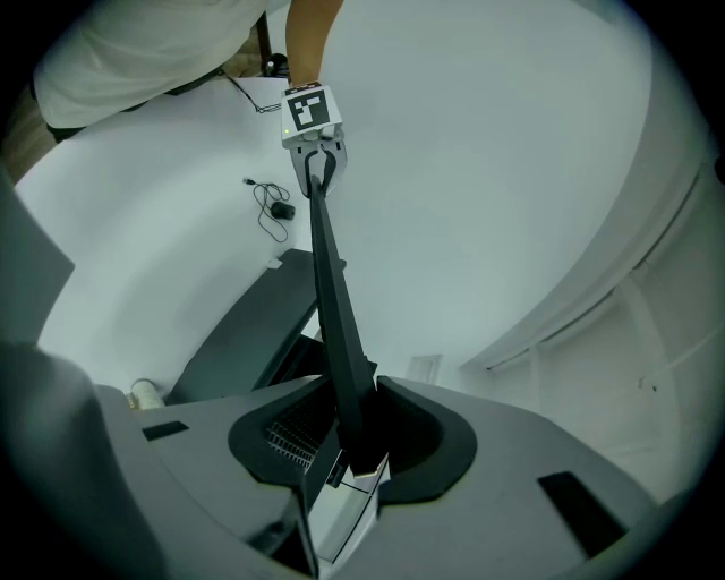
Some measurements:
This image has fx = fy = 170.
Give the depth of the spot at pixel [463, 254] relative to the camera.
Depth: 121 cm.
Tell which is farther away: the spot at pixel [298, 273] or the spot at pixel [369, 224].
That would be the spot at pixel [369, 224].
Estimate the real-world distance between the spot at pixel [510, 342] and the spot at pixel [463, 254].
Close to 160 cm.
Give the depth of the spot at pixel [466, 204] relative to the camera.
The spot at pixel [466, 204] sits about 94 cm away.
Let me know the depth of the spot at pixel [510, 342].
The camera is 177 cm from the spot at pixel [510, 342].
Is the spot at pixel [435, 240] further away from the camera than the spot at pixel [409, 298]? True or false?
False.
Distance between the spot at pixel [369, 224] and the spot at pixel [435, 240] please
Roughly 54 cm.
